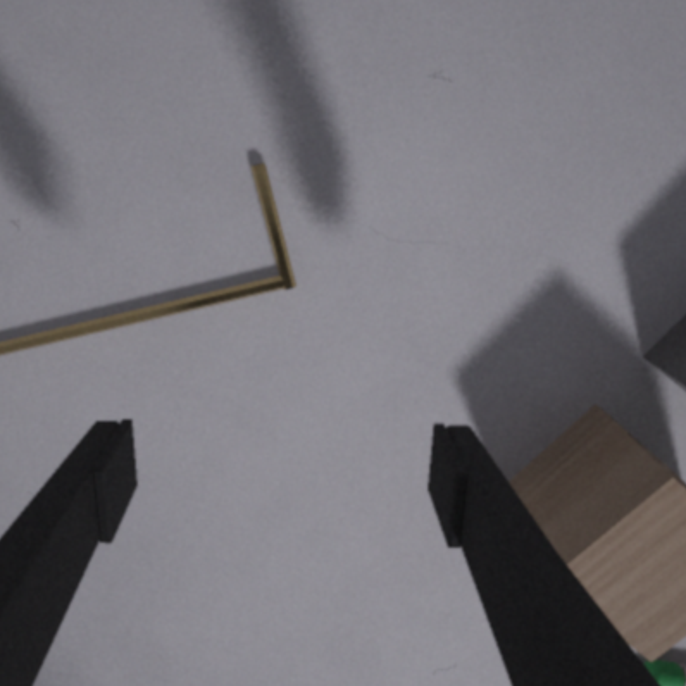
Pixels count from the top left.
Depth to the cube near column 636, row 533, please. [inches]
5.4 inches, roughly.
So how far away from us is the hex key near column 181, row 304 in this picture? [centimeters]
Estimated at 14.7 centimeters.
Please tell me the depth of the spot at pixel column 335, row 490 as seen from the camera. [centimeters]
About 17.2 centimeters.
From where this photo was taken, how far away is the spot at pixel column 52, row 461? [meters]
0.164 meters from the camera.
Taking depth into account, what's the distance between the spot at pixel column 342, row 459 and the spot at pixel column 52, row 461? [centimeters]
Best guess: 8.2 centimeters.
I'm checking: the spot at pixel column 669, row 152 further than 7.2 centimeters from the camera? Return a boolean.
True
